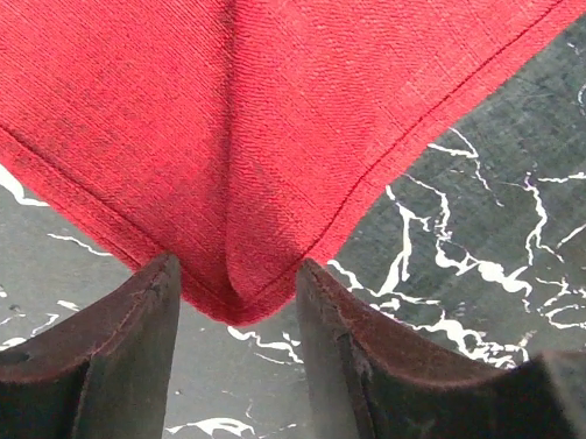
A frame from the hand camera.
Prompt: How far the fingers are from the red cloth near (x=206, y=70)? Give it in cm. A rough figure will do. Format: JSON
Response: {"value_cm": 6}

